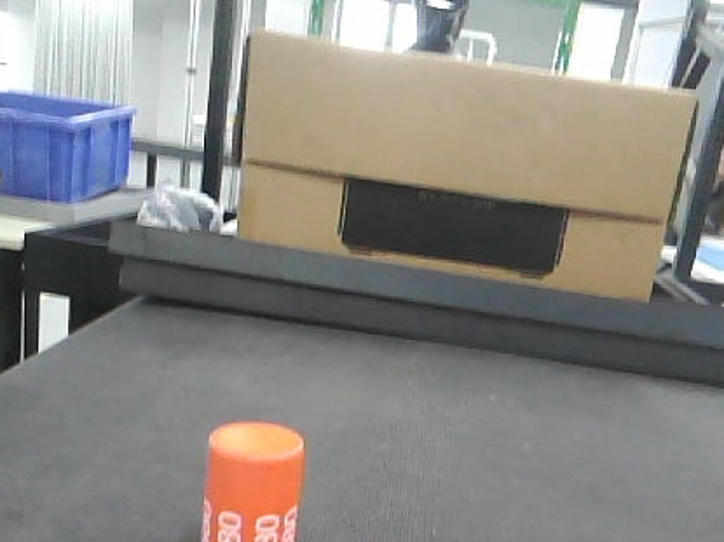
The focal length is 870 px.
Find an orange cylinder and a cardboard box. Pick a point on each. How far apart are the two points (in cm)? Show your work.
Orange cylinder: pixel (255, 457), depth ~ 38.3 cm
Cardboard box: pixel (433, 161), depth ~ 89.4 cm
Gap in the image plane ~ 28.3 cm
Depth gap = 89.4 - 38.3 = 51.1 cm
Total distance = sqrt(gap in the image plane**2 + depth gap**2) = sqrt(28.3**2 + 51.1**2) = 58.4 cm
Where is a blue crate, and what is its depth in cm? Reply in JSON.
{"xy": [58, 149], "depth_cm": 146.8}
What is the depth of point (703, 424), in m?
0.786
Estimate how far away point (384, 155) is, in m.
0.893
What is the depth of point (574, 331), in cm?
91.2
